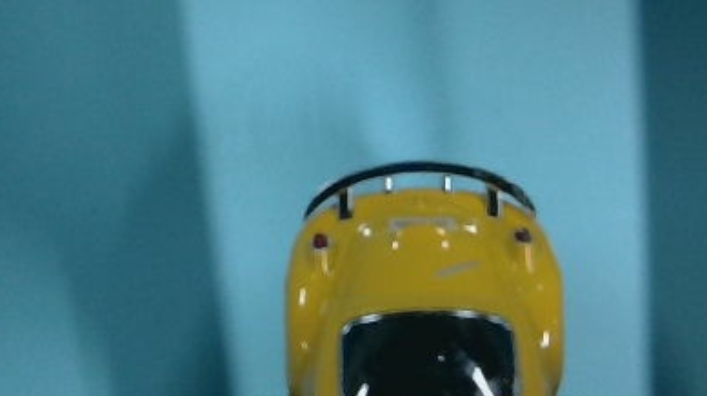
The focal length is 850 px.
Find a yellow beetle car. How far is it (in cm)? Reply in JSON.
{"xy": [424, 318], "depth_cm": 13.4}
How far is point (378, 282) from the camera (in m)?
0.139
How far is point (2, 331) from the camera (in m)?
0.203
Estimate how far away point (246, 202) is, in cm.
19.5
